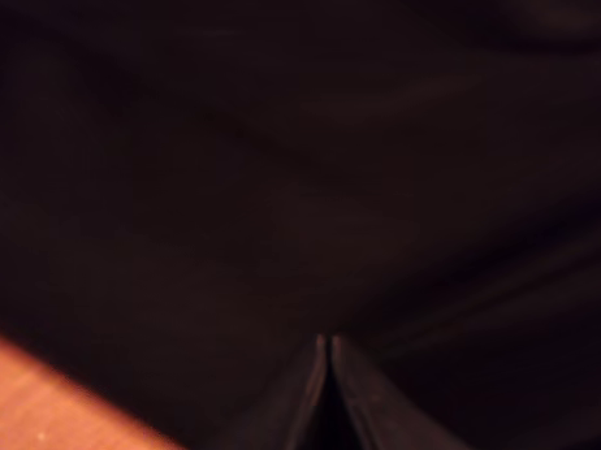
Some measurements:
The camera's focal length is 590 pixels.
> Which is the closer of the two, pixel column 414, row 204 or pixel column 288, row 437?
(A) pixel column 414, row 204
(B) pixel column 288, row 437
B
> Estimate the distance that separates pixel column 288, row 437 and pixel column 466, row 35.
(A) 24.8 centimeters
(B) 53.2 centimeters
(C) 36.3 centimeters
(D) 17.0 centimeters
D
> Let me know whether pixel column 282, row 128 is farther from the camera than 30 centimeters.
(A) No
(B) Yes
A
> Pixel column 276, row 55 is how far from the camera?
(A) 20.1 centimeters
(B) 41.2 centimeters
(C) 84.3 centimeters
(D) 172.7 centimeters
A
